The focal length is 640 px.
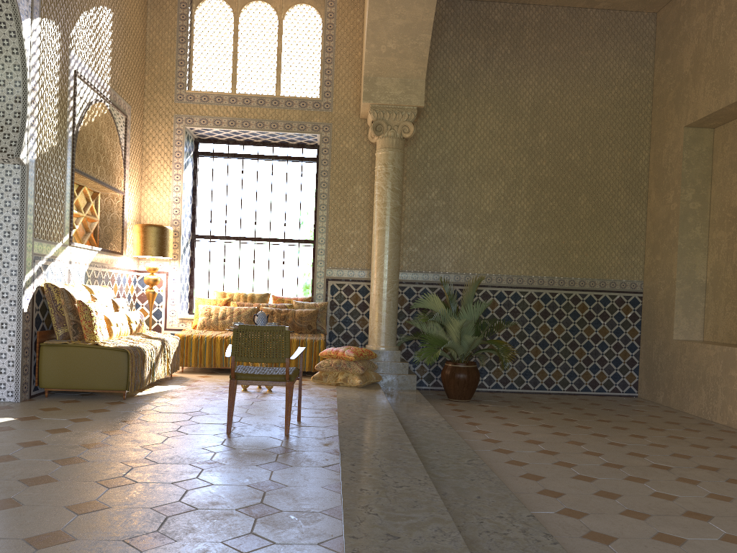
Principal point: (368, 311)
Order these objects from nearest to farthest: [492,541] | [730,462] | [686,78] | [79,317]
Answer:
[492,541] < [730,462] < [79,317] < [686,78]

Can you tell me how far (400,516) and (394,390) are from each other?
25.0 ft

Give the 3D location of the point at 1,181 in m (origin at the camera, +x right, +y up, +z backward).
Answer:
(-4.76, 1.69, -8.26)

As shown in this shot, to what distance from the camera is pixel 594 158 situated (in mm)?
13800

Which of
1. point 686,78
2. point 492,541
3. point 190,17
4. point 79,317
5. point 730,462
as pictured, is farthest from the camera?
point 190,17

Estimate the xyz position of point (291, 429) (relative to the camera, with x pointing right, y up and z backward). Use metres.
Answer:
(-0.90, -1.36, -7.38)

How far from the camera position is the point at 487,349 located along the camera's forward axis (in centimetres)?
1246

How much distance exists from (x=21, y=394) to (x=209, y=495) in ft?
16.2

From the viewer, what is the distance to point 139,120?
1297cm

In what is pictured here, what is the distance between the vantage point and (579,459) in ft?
26.3

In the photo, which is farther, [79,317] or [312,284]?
[312,284]

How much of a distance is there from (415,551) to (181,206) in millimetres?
10901

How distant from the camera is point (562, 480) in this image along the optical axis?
277 inches

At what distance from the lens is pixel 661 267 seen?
43.2ft

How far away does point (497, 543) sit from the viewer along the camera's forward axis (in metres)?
4.62

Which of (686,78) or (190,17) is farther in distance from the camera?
(190,17)

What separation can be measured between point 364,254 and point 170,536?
996 cm

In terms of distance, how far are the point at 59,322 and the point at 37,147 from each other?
2.41 metres

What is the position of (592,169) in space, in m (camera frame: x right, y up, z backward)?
(4.86, 3.09, -13.80)

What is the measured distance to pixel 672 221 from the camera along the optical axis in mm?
12812

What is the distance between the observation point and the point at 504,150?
13.7 metres

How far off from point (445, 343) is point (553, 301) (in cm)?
337

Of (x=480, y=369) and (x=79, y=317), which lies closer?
(x=79, y=317)
